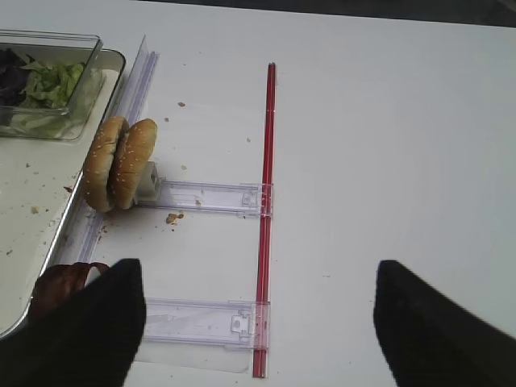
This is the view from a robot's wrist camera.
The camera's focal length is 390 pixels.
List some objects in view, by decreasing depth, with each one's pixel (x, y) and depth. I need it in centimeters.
- clear plastic container: [78, 54]; 47.6 cm
- green lettuce: [47, 85]; 46.0 cm
- purple lettuce: [13, 78]; 45.8 cm
- clear plastic rail: [252, 200]; 41.2 cm
- metal tray: [39, 180]; 41.1 cm
- sesame burger bun: [135, 147]; 34.0 cm
- clear plastic rail: [242, 325]; 33.4 cm
- sesame burger bun: [100, 158]; 32.8 cm
- red strip: [259, 356]; 32.1 cm
- dark brown round object: [59, 282]; 28.8 cm

